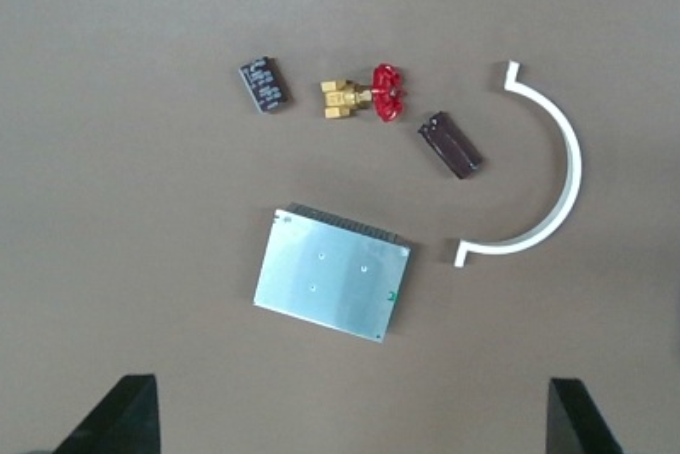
- If I want the fingers aimed exactly at the red valve, how do I shift them without going forward?
[A] 0.1 inches to the right, then 3.6 inches down
[B] 0.1 inches to the right, then 3.6 inches up
- [B]
- Moving forward 11 inches along where it's aimed, does the hand stay short of the red valve?
[A] No
[B] Yes
- [B]
